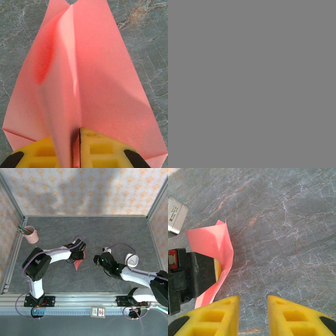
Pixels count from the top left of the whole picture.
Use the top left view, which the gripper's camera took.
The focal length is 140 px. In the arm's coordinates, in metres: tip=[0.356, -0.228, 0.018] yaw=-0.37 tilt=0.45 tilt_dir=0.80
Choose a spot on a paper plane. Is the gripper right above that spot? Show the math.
Paper plane: pixel (105, 80)
Spot straight below the gripper: (76, 132)
Offset right in the image: about 0.022 m
Offset up in the image: about 0.037 m
Image right, in the arm's axes = (cos(yaw), sin(yaw)) = (cos(-0.37), sin(-0.37)) = (0.932, -0.362)
Image up, in the arm's axes = (-sin(yaw), cos(yaw)) = (0.362, 0.932)
Move = offset right * image right + offset up * image up = 0.022 * (0.932, -0.362) + 0.037 * (0.362, 0.932) = (0.034, 0.027) m
Target = tip + move = (0.356, -0.228) + (0.034, 0.027) = (0.390, -0.201) m
Distance to move = sqrt(0.034^2 + 0.027^2) = 0.043 m
Lined up (within 0.02 m)? 0.043 >= 0.02, so no
